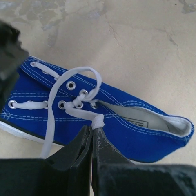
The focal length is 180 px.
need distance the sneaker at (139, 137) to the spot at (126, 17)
19.8 cm
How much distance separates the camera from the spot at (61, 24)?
26.4 cm
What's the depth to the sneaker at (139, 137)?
18.6 cm
